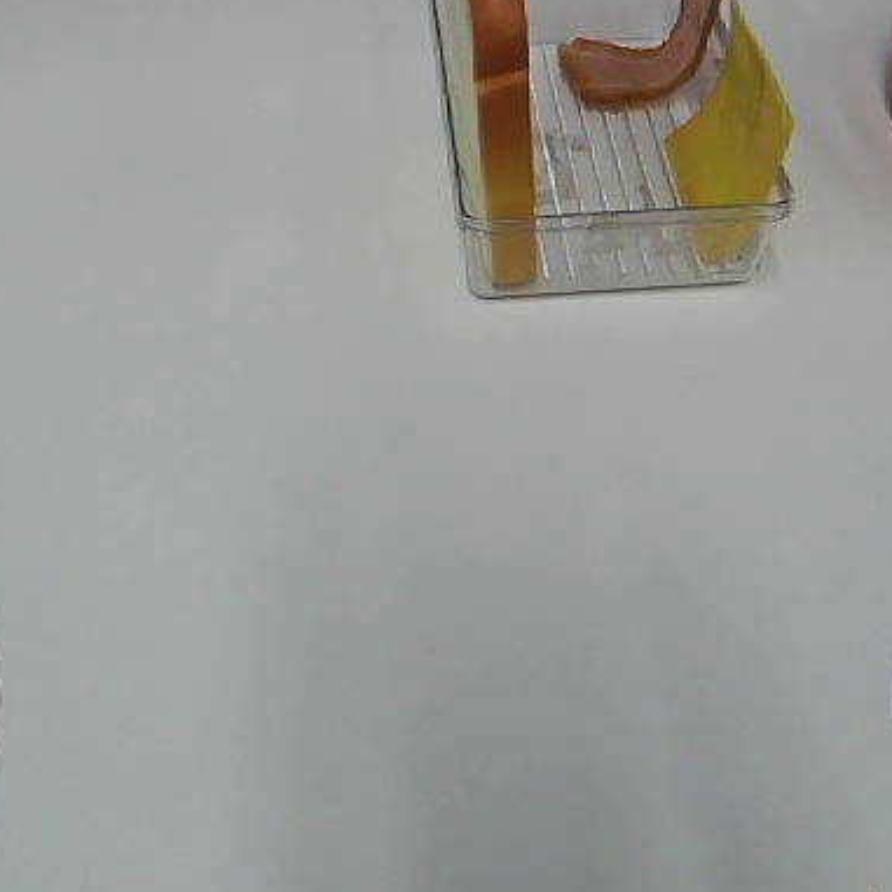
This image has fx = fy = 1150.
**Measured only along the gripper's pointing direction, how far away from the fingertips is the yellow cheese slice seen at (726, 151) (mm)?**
390 millimetres

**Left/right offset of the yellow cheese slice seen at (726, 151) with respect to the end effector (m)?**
0.125 metres to the right

